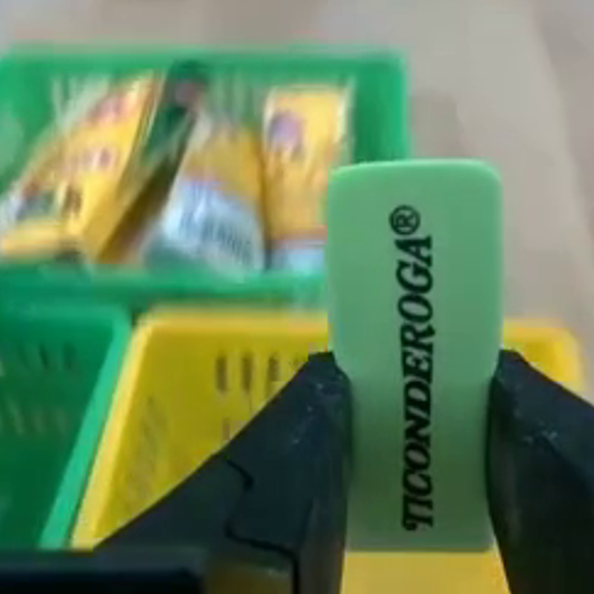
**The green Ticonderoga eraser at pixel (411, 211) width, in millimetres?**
19 mm

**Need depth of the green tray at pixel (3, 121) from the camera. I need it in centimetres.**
28.1 cm

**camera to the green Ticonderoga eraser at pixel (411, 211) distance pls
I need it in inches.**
3.6 in

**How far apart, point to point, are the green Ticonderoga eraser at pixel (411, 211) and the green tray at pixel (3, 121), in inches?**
9.1 in

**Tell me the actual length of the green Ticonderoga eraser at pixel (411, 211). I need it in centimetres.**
4.9 cm

